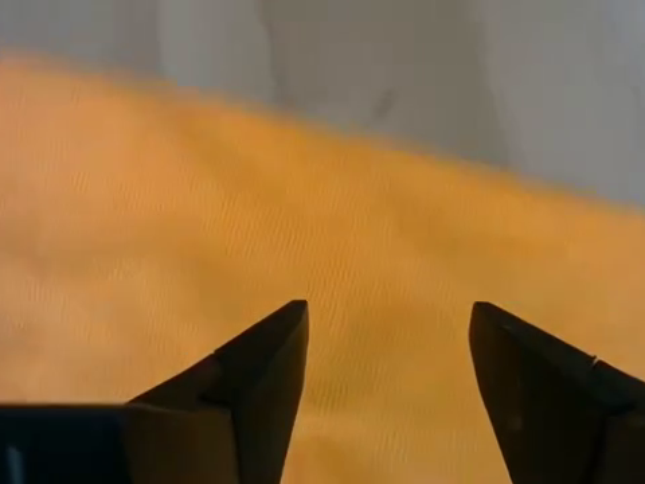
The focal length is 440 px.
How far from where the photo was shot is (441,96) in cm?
18.8

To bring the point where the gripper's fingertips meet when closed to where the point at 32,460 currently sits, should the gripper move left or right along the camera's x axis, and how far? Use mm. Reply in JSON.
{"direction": "left", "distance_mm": 42}

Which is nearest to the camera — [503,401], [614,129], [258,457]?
[258,457]

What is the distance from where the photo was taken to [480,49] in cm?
19.3

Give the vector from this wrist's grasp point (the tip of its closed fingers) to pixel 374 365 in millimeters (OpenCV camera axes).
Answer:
(1, 25, 51)

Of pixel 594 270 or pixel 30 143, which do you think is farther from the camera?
pixel 30 143

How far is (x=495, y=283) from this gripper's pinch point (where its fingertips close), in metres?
0.077

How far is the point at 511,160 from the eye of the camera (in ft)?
0.589

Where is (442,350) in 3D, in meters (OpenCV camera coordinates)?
(0.045, 0.040, 0.159)

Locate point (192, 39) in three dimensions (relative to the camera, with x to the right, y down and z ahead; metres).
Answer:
(-0.058, -0.092, 0.201)

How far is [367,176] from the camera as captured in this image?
0.178 meters

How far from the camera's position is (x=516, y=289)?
166mm

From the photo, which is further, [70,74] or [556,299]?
[70,74]

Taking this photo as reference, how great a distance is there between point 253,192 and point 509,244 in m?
0.106

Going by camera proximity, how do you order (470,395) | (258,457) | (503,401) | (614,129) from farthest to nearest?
(614,129) > (470,395) > (503,401) > (258,457)

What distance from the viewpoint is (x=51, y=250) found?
18.2 centimetres

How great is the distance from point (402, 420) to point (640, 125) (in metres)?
0.162

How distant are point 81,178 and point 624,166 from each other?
0.230 m

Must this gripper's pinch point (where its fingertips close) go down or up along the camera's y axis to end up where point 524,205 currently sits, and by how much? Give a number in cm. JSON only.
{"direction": "up", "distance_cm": 3.6}

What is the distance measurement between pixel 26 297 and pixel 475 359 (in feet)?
0.560

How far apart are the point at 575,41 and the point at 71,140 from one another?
0.229 m

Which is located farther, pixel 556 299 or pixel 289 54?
pixel 289 54

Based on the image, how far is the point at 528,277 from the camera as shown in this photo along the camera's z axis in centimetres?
16.7

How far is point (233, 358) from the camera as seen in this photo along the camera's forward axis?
75 mm

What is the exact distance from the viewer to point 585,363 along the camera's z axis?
67mm

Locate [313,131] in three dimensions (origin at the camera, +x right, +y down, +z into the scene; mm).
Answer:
(-3, -47, 187)

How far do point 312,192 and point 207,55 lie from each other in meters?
0.082
